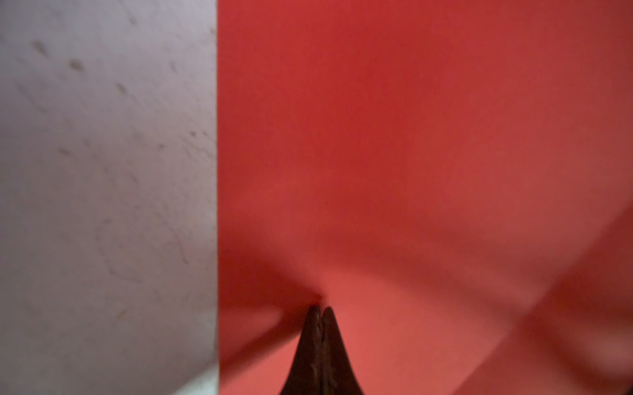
1. In this picture, how far from the camera is pixel (x=278, y=310), in inches? Round it. Answer in a sentence.
The estimated depth of pixel (x=278, y=310) from the camera is 3 in.
2. Range to pixel (x=309, y=220), in inches? Round it. Answer in a sentence.
Looking through the camera, pixel (x=309, y=220) is about 3 in away.
3. Find the depth of pixel (x=334, y=227). Report lengths in inches. Round it. Answer in a sentence.
By my estimate, pixel (x=334, y=227) is 3 in from the camera.
4. Along the viewing direction, how far away is pixel (x=277, y=213), in inches? Round it. Answer in a sentence.
The image puts pixel (x=277, y=213) at a depth of 3 in.
